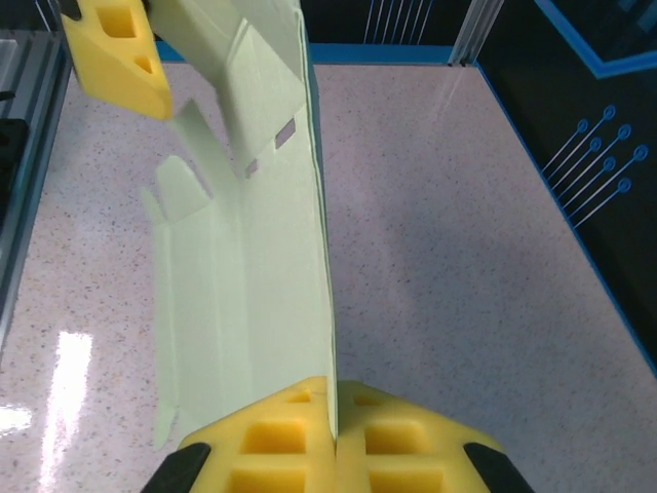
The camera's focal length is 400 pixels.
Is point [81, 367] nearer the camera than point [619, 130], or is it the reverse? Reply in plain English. The nearer one is point [81, 367].
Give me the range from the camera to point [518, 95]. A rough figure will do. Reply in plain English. 69 centimeters or so.
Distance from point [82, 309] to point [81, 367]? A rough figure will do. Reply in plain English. 6 centimeters or so.
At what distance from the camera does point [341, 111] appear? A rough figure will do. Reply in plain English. Looks like 65 centimeters.
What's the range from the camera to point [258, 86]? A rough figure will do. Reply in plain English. Roughly 16 centimeters from the viewpoint.
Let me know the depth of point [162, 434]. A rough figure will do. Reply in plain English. Depth: 37 centimeters.
